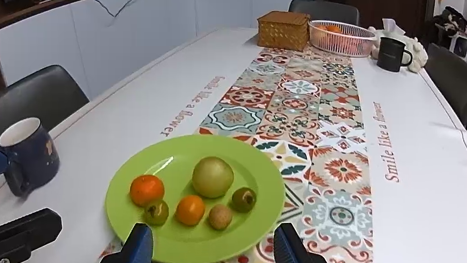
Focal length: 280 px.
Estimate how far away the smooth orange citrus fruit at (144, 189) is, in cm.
33.6
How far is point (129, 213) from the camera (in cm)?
31.6
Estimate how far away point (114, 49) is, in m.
1.26
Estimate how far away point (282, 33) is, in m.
0.83
